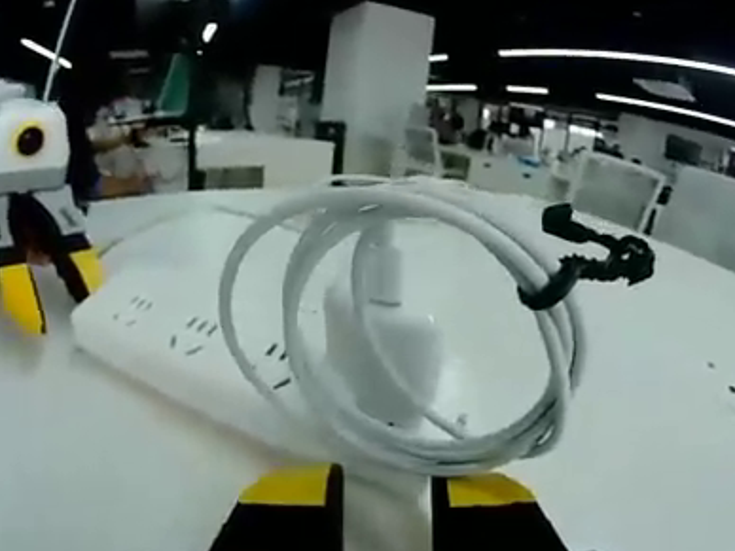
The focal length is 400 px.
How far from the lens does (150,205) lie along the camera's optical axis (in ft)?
1.707

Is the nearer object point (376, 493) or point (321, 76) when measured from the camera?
point (376, 493)

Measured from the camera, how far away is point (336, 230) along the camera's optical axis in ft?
0.319

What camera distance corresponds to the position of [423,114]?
379.3cm

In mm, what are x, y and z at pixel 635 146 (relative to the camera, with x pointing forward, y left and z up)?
(3792, -3126, 1574)

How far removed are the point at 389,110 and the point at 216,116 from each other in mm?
2330

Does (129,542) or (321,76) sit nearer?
(129,542)

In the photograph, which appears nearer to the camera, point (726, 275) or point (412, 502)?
point (412, 502)

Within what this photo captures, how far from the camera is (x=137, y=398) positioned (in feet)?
0.513

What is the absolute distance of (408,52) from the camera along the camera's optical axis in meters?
4.386

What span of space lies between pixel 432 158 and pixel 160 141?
212.7 cm

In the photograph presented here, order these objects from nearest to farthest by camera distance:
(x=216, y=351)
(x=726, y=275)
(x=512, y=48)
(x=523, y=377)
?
(x=216, y=351), (x=523, y=377), (x=726, y=275), (x=512, y=48)

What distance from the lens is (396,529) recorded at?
0.112 m

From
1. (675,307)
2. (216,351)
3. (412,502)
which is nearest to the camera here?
(412,502)

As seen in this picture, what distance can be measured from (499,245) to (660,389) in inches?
8.07

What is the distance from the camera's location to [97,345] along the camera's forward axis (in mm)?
170

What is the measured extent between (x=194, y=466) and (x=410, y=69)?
16.676 feet

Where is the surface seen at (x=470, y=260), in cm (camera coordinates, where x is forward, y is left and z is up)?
(39.5, -10.4, 1.6)

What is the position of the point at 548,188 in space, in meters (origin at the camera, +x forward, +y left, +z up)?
(2.302, -1.128, 0.561)

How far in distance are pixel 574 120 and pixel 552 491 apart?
521.4cm

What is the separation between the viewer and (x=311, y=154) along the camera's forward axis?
2143 millimetres

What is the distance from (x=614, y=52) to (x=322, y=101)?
145.19 inches

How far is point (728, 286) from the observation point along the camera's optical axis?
1.452ft
